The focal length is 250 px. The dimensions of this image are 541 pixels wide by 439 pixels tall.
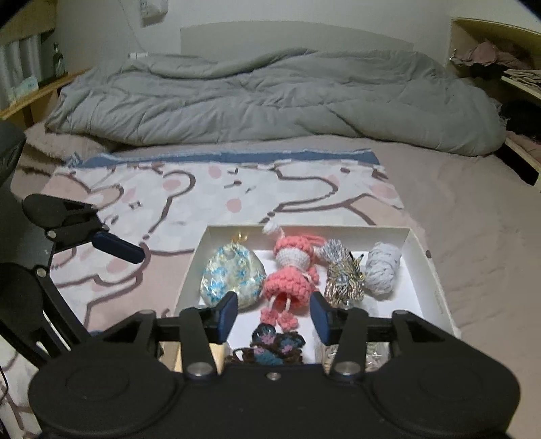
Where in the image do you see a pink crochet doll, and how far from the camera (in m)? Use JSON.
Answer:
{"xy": [291, 270], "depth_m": 0.303}

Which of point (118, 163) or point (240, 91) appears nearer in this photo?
point (118, 163)

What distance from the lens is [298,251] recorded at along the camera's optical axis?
1.057 ft

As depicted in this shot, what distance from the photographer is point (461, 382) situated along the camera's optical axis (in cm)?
4.0

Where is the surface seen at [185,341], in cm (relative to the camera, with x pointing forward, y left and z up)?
(6.7, 2.7, -3.2)

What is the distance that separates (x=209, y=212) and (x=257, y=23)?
1.02 m

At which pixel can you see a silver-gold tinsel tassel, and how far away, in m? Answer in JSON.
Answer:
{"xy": [343, 280], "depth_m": 0.298}

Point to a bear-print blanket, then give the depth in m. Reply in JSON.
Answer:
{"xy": [169, 203], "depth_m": 0.477}

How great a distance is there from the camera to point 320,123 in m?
0.71

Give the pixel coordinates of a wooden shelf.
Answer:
(41, 88)

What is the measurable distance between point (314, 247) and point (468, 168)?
27.02 inches

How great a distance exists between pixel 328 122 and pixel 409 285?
0.57m

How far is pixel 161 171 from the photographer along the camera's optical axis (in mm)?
555

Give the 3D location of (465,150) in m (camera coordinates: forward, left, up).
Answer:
(0.682, -0.683, 0.304)

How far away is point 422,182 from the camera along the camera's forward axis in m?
0.56

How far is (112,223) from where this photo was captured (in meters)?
0.43

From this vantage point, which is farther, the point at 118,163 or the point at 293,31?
the point at 293,31

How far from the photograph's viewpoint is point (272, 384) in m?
0.05

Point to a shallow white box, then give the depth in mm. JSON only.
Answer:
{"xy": [419, 250], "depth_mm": 320}

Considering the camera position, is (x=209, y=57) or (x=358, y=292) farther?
(x=209, y=57)

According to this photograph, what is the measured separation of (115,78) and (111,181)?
0.59m

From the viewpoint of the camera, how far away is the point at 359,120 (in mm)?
699

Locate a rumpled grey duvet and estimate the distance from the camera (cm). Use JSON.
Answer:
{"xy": [271, 101], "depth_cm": 71.0}
